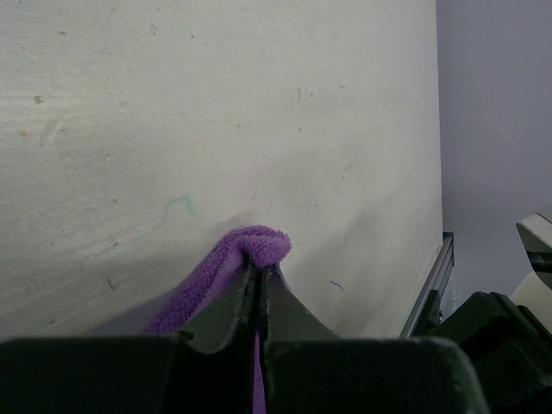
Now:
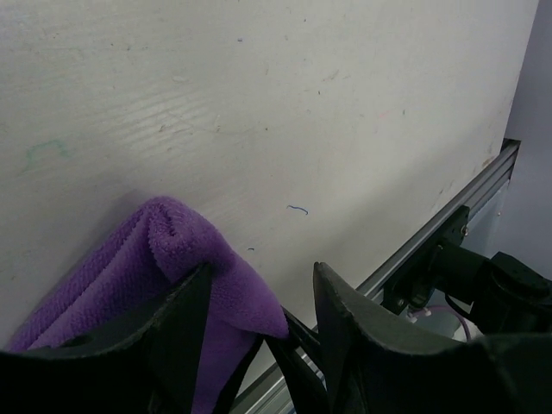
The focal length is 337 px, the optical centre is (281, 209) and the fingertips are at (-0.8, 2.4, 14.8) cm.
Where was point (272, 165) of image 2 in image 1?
[319, 239]
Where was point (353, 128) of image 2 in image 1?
[363, 211]
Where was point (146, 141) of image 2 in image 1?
[243, 205]
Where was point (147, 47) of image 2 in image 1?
[249, 125]
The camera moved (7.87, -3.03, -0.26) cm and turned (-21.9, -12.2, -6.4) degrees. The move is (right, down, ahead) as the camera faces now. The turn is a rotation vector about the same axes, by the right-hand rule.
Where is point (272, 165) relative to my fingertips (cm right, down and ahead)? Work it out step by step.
In image 1: (319, 239)
Lens distortion: small
With the camera's turn undone = (319, 239) rotated by (21.9, 12.2, 6.4) degrees = (402, 114)
Shift in x = 402 - 272 = 130 px
Pixels from centre = 402 - 281 = 121 px
Depth = (focal length * move right - pixels from centre * move ahead) / shift = (337 * 7.87 - 121 * (-0.26)) / 130 = (2652.19 - (-31.46)) / 130 = 2683.65 / 130 = 20.6 cm
Right of the camera = (x - centre x) * depth / focal length = (272 - 281) * 20.6 / 337 = -0.6 cm
Down from the camera = (y - centre y) * depth / focal length = (165 - 209) * 20.6 / 337 = -2.7 cm
From the fingertips = (right, down, depth) - fingertips = (-0.6, -2.7, 20.6) - (-0.8, 2.4, 14.8) = (0.2, -5.1, 5.8) cm
Between the fingers? no
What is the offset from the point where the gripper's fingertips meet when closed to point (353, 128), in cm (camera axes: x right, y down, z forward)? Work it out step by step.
In image 1: (363, 211)
Lens distortion: small
With the camera's turn undone = (363, 211) rotated by (21.9, 12.2, 6.4) degrees = (462, 86)
Shift in x = 462 - 353 = 109 px
Pixels from centre = 462 - 281 = 181 px
Depth = (focal length * move right - pixels from centre * move ahead) / shift = (337 * 7.87 - 181 * (-0.26)) / 109 = (2652.19 - (-47.06)) / 109 = 2699.25 / 109 = 24.8 cm
Right of the camera = (x - centre x) * depth / focal length = (353 - 281) * 24.8 / 337 = 5.3 cm
Down from the camera = (y - centre y) * depth / focal length = (128 - 209) * 24.8 / 337 = -6.0 cm
From the fingertips = (right, down, depth) - fingertips = (5.3, -6.0, 24.8) - (-0.8, 2.4, 14.8) = (6.1, -8.4, 10.0) cm
Between the fingers? no
